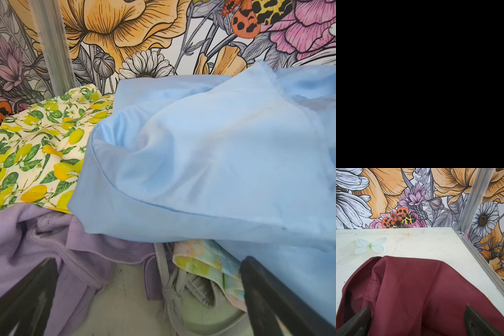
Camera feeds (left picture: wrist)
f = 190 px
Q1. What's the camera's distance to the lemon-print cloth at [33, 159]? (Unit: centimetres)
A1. 18.6 cm

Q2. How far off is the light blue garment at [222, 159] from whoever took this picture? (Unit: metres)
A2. 0.113 m

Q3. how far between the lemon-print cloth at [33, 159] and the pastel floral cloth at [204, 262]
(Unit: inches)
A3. 7.4 in

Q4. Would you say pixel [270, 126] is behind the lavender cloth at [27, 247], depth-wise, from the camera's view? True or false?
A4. False

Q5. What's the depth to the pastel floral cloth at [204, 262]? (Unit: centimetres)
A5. 14.1 cm

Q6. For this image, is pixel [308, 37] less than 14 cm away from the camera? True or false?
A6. False

